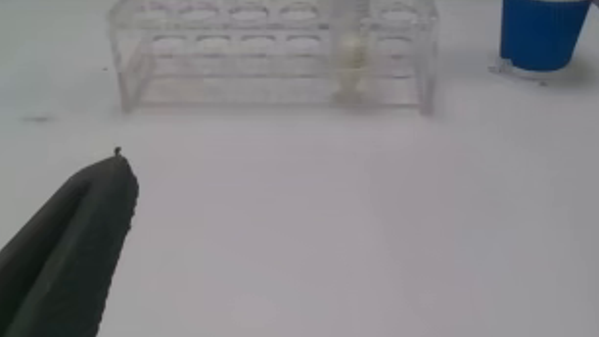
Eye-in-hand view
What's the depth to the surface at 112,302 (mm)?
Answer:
333 mm from the camera.
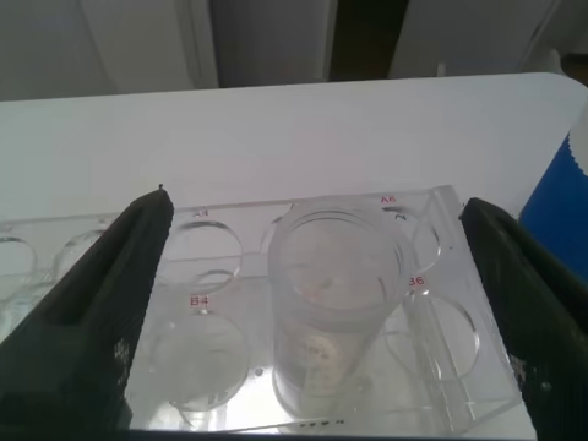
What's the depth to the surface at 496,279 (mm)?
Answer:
108 mm from the camera.
